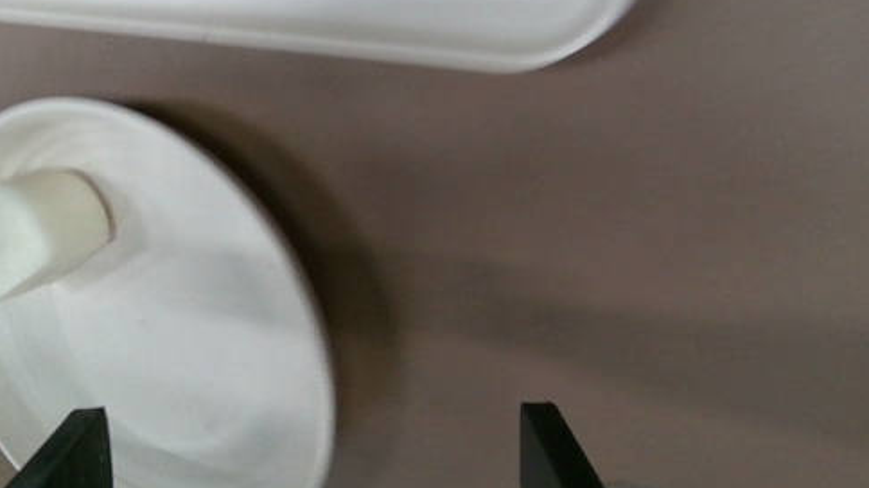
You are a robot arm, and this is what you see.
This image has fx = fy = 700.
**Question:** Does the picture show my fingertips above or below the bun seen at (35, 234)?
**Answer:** Below.

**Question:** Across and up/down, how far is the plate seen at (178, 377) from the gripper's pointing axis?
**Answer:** 6.3 cm to the left, 4.0 cm down.

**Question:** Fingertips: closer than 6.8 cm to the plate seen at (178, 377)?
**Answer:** No.

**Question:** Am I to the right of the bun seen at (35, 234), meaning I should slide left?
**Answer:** Yes.

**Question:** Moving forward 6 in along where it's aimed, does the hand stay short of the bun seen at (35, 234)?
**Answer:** No.

